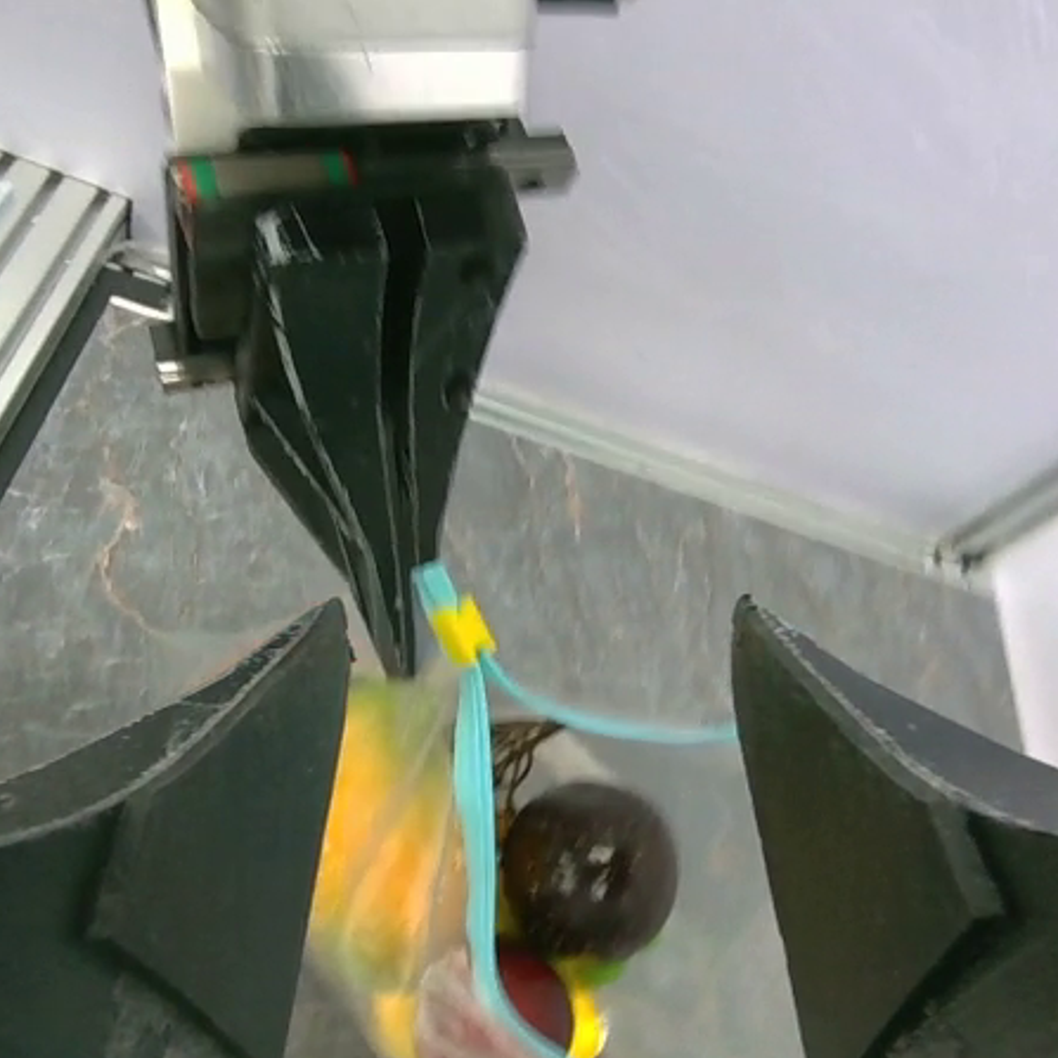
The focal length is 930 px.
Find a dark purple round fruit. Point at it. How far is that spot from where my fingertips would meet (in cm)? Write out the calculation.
Where the fingertips would meet: at (540, 638), depth ~ 14.9 cm
Dark purple round fruit: at (590, 850), depth ~ 36.2 cm
Forward = object depth - fingertip depth = 36.2 - 14.9 = 21.3 cm
Right of the fingertips ~ 1.7 cm
Down from the fingertips ~ 11.3 cm
Straight-line distance = sqrt(forward**2 + right**2 + down**2) = sqrt(21.3**2 + 1.7**2 + 11.3**2) = 24.2 cm
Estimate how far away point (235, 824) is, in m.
0.10
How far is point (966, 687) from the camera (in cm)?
69.7
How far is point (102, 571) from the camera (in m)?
0.48
